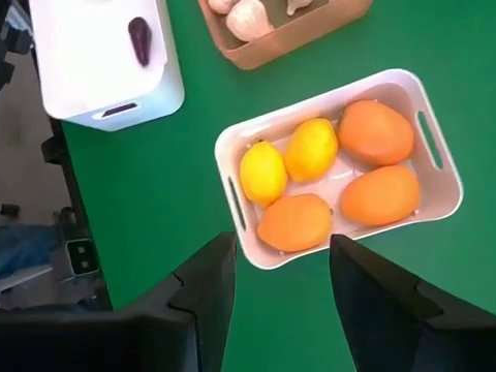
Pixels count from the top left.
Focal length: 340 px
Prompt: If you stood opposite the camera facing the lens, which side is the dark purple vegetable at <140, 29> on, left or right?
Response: Right

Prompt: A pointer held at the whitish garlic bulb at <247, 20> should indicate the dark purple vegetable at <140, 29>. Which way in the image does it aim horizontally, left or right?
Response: Left

